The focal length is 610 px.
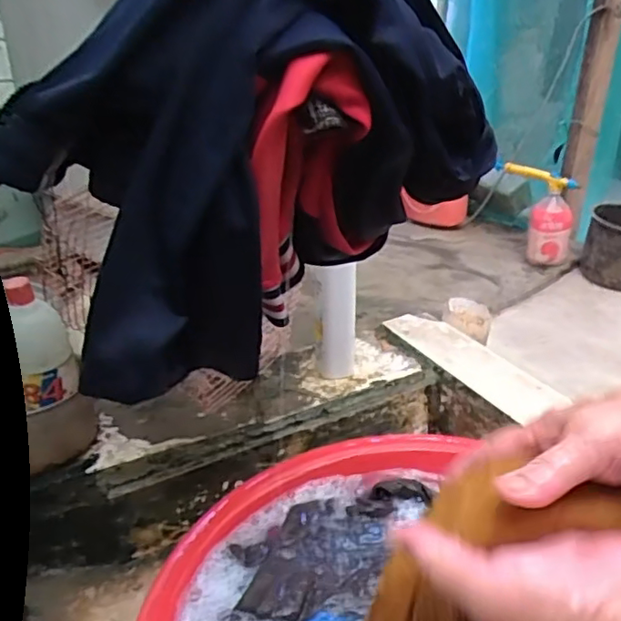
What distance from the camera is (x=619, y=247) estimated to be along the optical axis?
4.539 ft

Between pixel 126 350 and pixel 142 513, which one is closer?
pixel 126 350

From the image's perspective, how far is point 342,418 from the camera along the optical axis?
79.0cm

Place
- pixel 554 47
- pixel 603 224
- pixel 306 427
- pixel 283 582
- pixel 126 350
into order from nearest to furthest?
1. pixel 126 350
2. pixel 283 582
3. pixel 306 427
4. pixel 603 224
5. pixel 554 47

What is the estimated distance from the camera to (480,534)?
1.056 feet

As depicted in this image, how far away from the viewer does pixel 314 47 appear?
0.316m

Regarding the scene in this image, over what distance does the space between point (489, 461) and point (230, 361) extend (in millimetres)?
177

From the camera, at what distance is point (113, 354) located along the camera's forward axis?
0.354 meters

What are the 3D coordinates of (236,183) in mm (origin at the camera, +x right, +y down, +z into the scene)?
(-40, -70, 341)

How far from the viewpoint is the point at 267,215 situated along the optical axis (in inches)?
14.42

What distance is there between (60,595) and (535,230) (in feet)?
4.075

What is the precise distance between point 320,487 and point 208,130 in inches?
16.14

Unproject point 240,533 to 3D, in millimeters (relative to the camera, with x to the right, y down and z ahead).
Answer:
(-63, 204, 566)

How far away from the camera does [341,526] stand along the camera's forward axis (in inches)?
22.73

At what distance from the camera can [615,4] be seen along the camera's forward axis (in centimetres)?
139.8

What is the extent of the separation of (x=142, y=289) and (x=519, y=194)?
1467mm

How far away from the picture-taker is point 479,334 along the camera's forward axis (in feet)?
3.275

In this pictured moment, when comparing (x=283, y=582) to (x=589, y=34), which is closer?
(x=283, y=582)

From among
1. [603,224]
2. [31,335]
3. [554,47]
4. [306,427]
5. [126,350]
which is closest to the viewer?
[126,350]

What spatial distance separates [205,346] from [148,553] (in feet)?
1.388

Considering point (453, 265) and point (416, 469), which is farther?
point (453, 265)

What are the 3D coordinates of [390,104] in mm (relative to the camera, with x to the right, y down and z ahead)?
(46, -118, 348)

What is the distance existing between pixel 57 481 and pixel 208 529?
0.671 ft
